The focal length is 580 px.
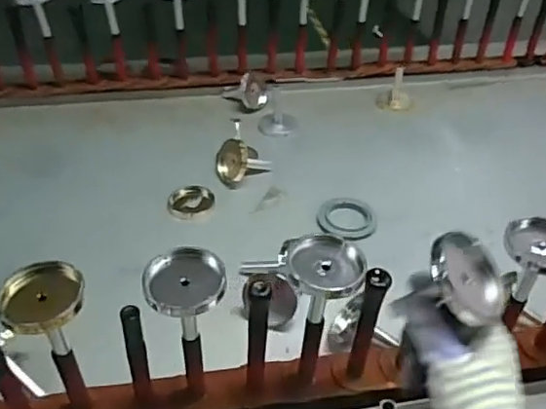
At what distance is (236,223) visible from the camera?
0.800 meters

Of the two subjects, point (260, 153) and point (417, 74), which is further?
point (417, 74)

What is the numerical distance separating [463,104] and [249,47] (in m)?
0.392

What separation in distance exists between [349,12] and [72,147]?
0.519m

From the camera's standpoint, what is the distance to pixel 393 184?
0.891 meters

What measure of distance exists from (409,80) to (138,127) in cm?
50.8

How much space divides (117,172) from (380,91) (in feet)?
1.613

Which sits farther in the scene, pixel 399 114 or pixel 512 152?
pixel 399 114

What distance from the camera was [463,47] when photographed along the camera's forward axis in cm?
108.2

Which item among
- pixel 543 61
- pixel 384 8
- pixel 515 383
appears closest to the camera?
pixel 515 383

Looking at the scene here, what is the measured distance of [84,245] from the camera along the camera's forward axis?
0.930 meters

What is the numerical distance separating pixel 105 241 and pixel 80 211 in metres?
0.062

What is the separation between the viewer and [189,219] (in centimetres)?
79.8

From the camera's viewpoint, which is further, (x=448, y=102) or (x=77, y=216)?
(x=448, y=102)

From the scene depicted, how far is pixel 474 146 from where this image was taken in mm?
945

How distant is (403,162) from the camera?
3.035 ft

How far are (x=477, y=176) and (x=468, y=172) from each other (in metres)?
0.015

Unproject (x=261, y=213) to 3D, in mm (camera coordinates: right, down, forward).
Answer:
(-16, 13, 814)

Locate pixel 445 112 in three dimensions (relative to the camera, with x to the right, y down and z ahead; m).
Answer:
(0.300, -0.161, 1.010)

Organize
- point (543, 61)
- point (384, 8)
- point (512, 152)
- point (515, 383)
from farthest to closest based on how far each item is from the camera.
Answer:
point (543, 61), point (384, 8), point (512, 152), point (515, 383)

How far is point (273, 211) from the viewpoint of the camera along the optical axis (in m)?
0.820

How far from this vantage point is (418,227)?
2.734 feet

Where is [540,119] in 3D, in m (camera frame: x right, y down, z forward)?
(0.450, -0.144, 0.973)
